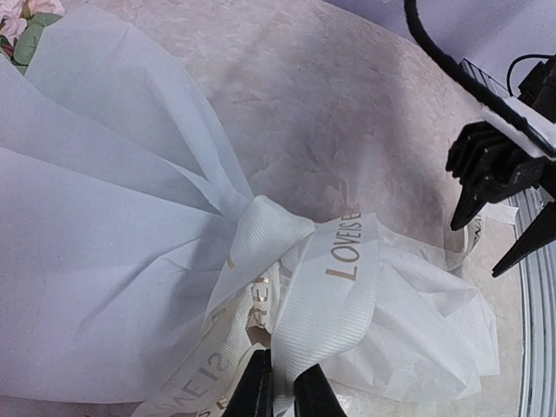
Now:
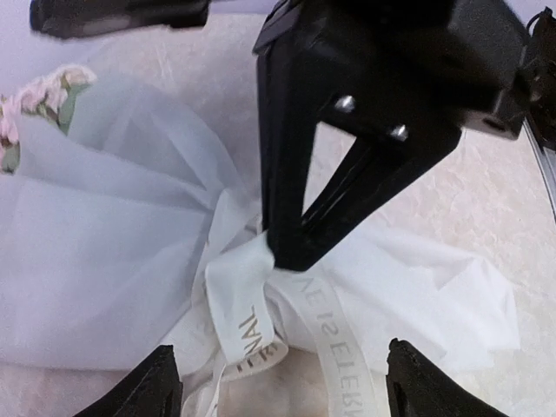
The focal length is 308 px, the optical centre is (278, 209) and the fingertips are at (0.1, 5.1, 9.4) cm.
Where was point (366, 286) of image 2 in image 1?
[400, 319]
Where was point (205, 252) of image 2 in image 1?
[225, 273]
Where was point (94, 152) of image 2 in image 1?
[67, 112]
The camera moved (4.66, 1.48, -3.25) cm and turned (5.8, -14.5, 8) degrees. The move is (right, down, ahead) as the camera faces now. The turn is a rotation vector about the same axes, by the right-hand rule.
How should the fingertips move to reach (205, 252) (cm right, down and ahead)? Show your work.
In image 1: (225, 273)
Lens distortion: small
Corrected for the turn = (225, 273) rotated by (-5.8, 14.5, -8) degrees = (315, 307)
Shift in x = 315 - 205 = 110 px
Pixels from centre = 315 - 278 = 37 px
Depth = (focal length * move right - pixels from centre * move ahead) / shift = (308 * 4.66 - 37 * (-3.25)) / 110 = (1435.28 - (-120.25)) / 110 = 1555.53 / 110 = 14.1 cm
Right of the camera: about -3.5 cm
Down from the camera: about 2.1 cm
From the fingertips = (right, down, depth) - fingertips = (-3.5, 2.1, 14.1) - (0.1, 5.1, 9.4) = (-3.6, -3.0, 4.7) cm
Between the fingers? no
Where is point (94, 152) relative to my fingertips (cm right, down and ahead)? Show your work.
In image 1: (67, 112)
Lens distortion: significant, but it mostly cancels in the depth
Corrected for the turn = (67, 112) rotated by (-5.8, 14.5, -8) degrees = (162, 176)
Shift in x = 162 - 94 = 68 px
Pixels from centre = 162 - 278 = -116 px
Depth = (focal length * move right - pixels from centre * move ahead) / shift = (308 * 4.66 - (-116) * (-3.25)) / 68 = (1435.28 - 377) / 68 = 1058.28 / 68 = 15.6 cm
Right of the camera: about -10.8 cm
Down from the camera: about -3.3 cm
From the fingertips = (right, down, depth) - fingertips = (-10.8, -3.3, 15.6) - (0.1, 5.1, 9.4) = (-10.9, -8.4, 6.2) cm
Between the fingers? no
